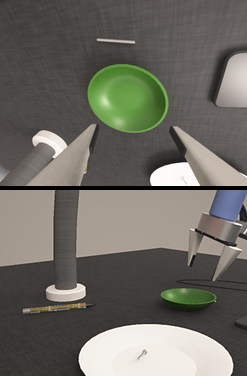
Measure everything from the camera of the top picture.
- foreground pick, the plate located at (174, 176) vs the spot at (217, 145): spot at (217, 145)
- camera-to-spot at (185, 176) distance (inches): 9.3
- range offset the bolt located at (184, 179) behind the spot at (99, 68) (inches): 2.9
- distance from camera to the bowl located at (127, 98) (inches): 6.7
